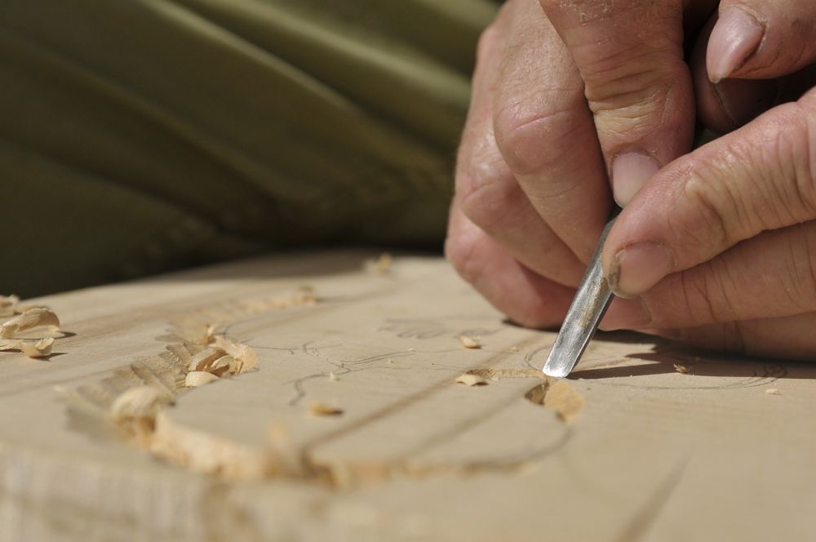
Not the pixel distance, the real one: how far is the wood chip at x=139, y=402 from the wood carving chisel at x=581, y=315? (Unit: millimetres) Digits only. 109
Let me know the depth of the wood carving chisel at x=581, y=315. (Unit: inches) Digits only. 11.9
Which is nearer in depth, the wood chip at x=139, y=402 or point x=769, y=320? wood chip at x=139, y=402
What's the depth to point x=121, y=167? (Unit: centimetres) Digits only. 44.8
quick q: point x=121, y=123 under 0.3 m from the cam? no
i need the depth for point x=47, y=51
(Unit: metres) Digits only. 0.419
